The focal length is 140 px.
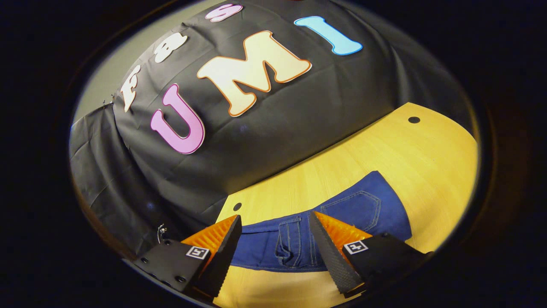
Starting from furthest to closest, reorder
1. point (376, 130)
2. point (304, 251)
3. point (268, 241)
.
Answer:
point (376, 130) → point (268, 241) → point (304, 251)

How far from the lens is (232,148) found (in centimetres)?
51.4

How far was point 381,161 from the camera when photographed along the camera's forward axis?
30.9 cm

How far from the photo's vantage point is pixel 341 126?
466 millimetres

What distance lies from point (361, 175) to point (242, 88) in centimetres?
49.5

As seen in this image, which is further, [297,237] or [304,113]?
[304,113]

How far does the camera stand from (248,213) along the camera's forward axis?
0.48 m

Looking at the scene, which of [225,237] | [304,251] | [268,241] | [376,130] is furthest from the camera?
[376,130]

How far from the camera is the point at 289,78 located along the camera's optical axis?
1.263 feet

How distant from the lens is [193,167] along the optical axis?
0.55 metres

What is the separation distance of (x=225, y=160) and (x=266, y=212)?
0.29 m

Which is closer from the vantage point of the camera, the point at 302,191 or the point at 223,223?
the point at 223,223

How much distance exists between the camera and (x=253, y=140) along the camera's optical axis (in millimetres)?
499

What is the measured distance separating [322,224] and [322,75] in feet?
1.59

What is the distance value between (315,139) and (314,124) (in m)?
0.07

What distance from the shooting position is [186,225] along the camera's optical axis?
2.214 ft

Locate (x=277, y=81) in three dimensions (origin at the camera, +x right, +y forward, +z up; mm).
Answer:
(12, 393, 291)

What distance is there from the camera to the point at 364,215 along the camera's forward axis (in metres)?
0.22

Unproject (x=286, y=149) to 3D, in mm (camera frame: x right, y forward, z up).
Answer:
(48, 519, 37)

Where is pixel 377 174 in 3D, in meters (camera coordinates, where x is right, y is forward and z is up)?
(0.260, 0.266, -0.047)

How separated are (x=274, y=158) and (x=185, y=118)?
414 millimetres

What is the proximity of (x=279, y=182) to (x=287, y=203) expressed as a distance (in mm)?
141
